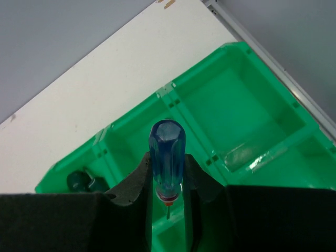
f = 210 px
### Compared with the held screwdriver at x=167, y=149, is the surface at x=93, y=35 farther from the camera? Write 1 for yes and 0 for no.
1

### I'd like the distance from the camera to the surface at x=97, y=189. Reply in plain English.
Roughly 33.0 centimetres from the viewpoint.

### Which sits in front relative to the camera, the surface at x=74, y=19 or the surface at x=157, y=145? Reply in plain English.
The surface at x=157, y=145 is closer to the camera.

